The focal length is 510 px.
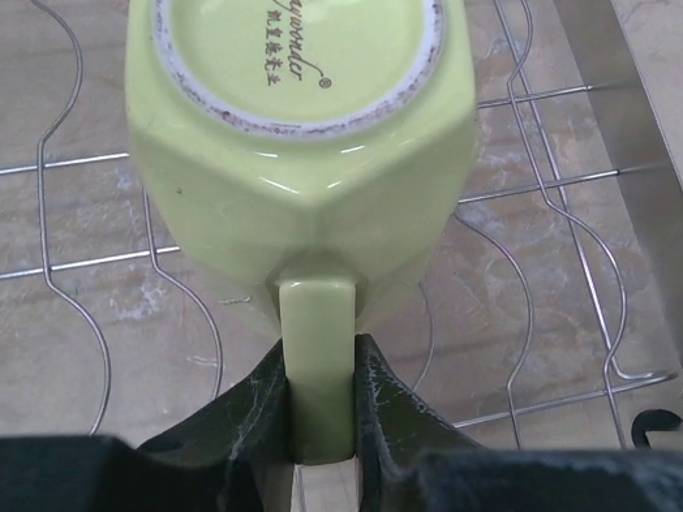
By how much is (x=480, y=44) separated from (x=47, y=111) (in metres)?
0.22

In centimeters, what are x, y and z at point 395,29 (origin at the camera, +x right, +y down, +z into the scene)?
(1.0, -4.2, 9.5)

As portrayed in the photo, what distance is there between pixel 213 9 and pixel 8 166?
0.20 m

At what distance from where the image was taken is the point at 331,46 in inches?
3.67

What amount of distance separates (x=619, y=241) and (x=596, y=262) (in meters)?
0.02

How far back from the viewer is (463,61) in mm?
95

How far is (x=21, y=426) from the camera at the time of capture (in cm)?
21.2

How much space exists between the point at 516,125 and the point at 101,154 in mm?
208

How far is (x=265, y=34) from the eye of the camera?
0.09 metres

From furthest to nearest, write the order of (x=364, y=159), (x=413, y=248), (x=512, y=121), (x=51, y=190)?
1. (x=512, y=121)
2. (x=51, y=190)
3. (x=413, y=248)
4. (x=364, y=159)

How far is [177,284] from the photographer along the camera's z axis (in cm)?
22.9

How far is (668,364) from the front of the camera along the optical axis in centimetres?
23.1

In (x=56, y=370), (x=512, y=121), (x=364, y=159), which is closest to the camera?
(x=364, y=159)

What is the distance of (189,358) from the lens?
0.730ft

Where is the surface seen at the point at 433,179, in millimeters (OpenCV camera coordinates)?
(18, -15, 99)

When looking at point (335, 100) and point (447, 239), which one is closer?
point (335, 100)

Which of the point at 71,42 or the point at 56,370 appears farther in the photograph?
the point at 71,42

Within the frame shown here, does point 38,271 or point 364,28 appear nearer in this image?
point 364,28

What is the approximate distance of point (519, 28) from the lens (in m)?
0.28

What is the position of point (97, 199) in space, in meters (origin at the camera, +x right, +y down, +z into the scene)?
(-0.114, -0.026, 0.239)

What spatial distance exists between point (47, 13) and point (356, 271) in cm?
25.7

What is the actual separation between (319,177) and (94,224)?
0.604 ft

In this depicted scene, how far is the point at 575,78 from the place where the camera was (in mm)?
270
